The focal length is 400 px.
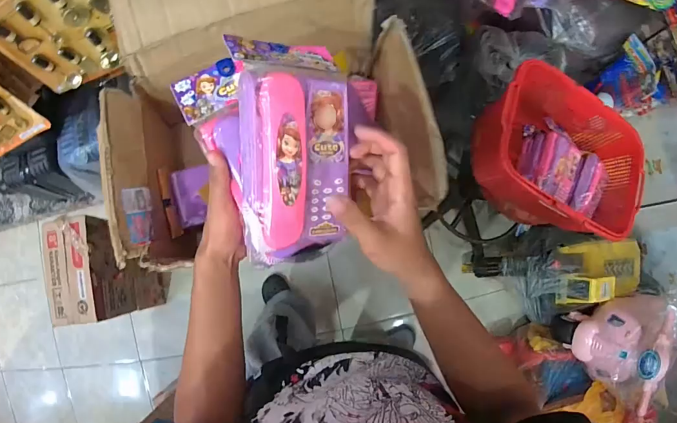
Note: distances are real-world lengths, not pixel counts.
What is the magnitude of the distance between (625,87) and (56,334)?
2.36 m

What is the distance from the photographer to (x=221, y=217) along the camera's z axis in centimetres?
38.1

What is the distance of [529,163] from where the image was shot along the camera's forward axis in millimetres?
856

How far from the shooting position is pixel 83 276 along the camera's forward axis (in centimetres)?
84.0

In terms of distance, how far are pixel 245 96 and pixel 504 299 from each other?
144.5cm

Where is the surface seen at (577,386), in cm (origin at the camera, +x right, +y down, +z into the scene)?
(84.9, 58.4, 110.2)

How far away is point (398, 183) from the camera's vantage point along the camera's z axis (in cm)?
36.4

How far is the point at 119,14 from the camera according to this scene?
48.5 cm

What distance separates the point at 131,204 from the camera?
1.711 ft

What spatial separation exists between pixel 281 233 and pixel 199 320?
0.470 feet

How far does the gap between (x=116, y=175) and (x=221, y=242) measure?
24.2 centimetres

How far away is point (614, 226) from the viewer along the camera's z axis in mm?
825

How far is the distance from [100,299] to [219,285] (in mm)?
686

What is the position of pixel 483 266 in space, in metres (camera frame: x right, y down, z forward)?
(0.540, 0.196, 1.399)

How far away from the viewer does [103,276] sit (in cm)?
89.3

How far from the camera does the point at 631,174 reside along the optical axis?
0.79 meters

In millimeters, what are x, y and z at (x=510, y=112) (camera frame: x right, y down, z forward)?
(342, -196, 716)
